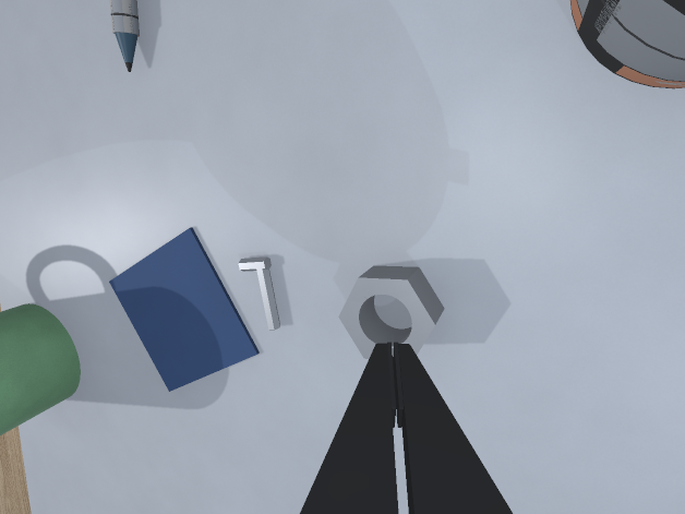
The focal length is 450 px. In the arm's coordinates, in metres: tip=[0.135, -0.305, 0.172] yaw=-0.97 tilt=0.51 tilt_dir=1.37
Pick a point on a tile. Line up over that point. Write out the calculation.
Tile: pixel (183, 312)
Spot straight below the gripper: (442, 277)
Error right in the image ≈ -0.151 m
Error up in the image ≈ -0.040 m
Image right, in the arm's axes = (cos(yaw), sin(yaw)) = (cos(-0.97), sin(-0.97)) = (0.565, -0.825)
Image up, in the arm's axes = (-sin(yaw), cos(yaw)) = (0.825, 0.565)
Move = error right × image right + error up × image up = -0.151 × (0.565, -0.825) + (-0.040) × (0.825, 0.565) = (-0.118, 0.102) m
Target = tip + move = (0.135, -0.305) + (-0.118, 0.102) = (0.017, -0.203) m
Distance to move = √((-0.118)² + 0.102²) = 0.156 m
Lined up already (within 0.02 m)? 0.156 ≥ 0.02, so no
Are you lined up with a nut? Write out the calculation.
Nut: pixel (397, 286)
Spot straight below the gripper: (442, 277)
Error right in the image ≈ -0.015 m
Error up in the image ≈ 0.001 m
Image right, in the arm's axes = (cos(yaw), sin(yaw)) = (cos(-0.97), sin(-0.97)) = (0.565, -0.825)
Image up, in the arm's axes = (-sin(yaw), cos(yaw)) = (0.825, 0.565)
Move = error right × image right + error up × image up = -0.015 × (0.565, -0.825) + 0.001 × (0.825, 0.565) = (-0.008, 0.013) m
Target = tip + move = (0.135, -0.305) + (-0.008, 0.013) = (0.127, -0.292) m
Distance to move = √((-0.008)² + 0.013²) = 0.015 m
Lined up (within 0.02 m)? 0.015 < 0.02, so yes
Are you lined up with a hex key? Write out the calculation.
Hex key: pixel (265, 287)
Spot straight below the gripper: (442, 277)
Error right in the image ≈ -0.090 m
Error up in the image ≈ -0.015 m
Image right, in the arm's axes = (cos(yaw), sin(yaw)) = (cos(-0.97), sin(-0.97)) = (0.565, -0.825)
Image up, in the arm's axes = (-sin(yaw), cos(yaw)) = (0.825, 0.565)
Move = error right × image right + error up × image up = -0.090 × (0.565, -0.825) + (-0.015) × (0.825, 0.565) = (-0.063, 0.066) m
Target = tip + move = (0.135, -0.305) + (-0.063, 0.066) = (0.072, -0.239) m
Distance to move = √((-0.063)² + 0.066²) = 0.091 m
Lined up (within 0.02 m)? 0.091 ≥ 0.02, so no
